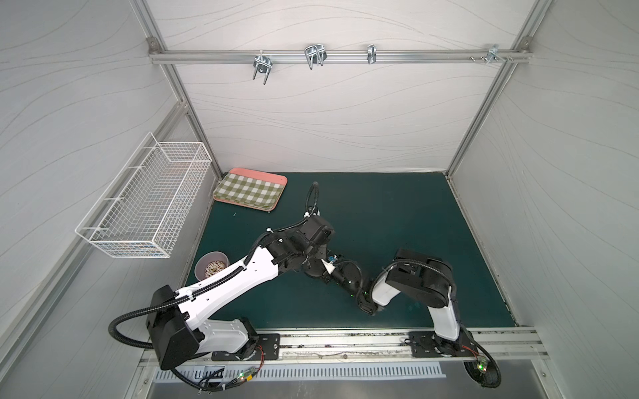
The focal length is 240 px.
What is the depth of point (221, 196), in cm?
113.4
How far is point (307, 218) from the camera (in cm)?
58.4
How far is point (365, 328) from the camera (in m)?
0.795
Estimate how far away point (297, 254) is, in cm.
52.0
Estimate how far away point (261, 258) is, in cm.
49.8
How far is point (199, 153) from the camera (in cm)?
75.4
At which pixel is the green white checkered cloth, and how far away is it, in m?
(242, 190), 1.162 m
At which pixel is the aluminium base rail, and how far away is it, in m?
(296, 346), 0.768 m
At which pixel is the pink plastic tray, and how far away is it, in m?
(250, 174), 1.232 m
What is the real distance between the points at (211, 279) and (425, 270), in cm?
44.2
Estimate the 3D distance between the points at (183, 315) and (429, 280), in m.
0.471
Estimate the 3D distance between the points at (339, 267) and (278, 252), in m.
0.338
